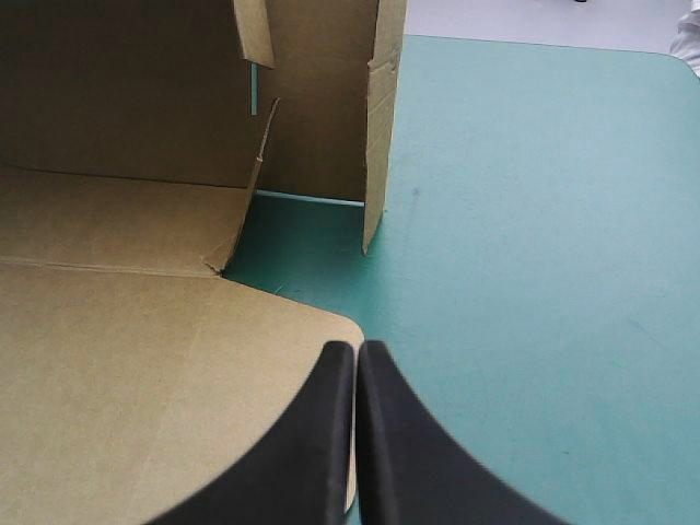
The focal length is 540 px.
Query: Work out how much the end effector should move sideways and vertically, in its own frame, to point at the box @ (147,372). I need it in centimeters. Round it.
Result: left by 11 cm, down by 10 cm
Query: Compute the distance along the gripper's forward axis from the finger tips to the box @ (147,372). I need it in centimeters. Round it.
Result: 15 cm
